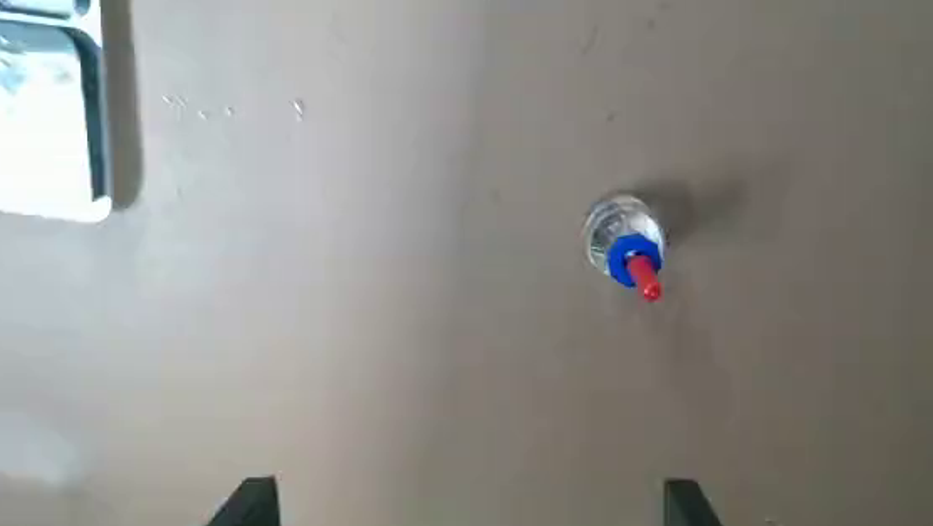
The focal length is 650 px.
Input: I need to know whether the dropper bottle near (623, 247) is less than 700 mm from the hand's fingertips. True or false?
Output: true
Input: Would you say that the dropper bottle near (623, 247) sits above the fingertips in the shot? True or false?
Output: true
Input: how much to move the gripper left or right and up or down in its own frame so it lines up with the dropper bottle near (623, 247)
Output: right by 81 mm / up by 29 mm
